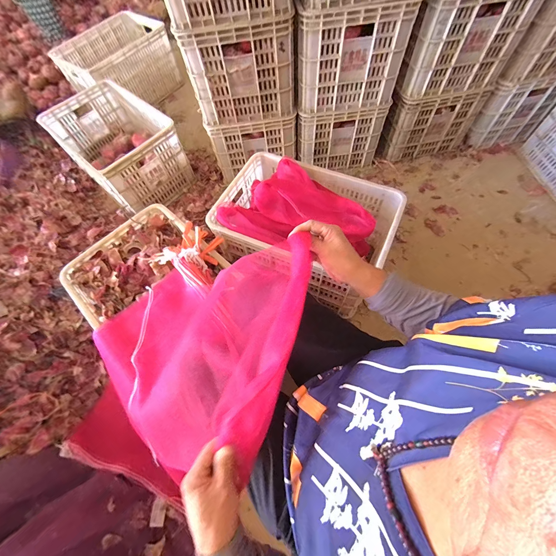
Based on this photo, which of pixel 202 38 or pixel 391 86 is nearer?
pixel 202 38

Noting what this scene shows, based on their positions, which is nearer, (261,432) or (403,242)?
(261,432)

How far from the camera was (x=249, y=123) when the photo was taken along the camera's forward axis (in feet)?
3.334

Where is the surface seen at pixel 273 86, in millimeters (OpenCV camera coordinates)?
(-16, -657, 907)

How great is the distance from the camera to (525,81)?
1.020 m

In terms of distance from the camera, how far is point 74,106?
47.39 inches

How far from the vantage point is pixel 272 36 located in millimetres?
792

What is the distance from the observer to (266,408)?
0.381 metres

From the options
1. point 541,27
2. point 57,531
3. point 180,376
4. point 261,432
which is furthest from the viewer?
point 541,27

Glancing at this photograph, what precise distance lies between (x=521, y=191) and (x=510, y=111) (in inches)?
13.19

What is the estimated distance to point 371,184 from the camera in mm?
832

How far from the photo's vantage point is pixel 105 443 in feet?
2.292

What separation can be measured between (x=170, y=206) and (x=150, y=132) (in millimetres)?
400

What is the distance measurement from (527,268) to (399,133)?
0.718 meters

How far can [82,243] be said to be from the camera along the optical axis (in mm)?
1045

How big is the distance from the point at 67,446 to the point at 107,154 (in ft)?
3.980

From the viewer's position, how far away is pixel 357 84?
3.051 feet

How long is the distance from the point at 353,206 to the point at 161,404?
68.8 cm

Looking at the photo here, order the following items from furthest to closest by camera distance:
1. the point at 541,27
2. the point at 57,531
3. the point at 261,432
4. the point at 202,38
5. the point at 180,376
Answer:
the point at 541,27 > the point at 202,38 > the point at 57,531 > the point at 180,376 > the point at 261,432

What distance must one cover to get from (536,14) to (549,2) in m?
0.041

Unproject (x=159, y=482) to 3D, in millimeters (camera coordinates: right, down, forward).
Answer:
(-321, 552, 716)

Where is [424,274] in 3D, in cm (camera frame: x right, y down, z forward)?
(54.9, -1.3, 99.4)

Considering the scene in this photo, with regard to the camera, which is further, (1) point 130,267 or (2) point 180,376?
(1) point 130,267
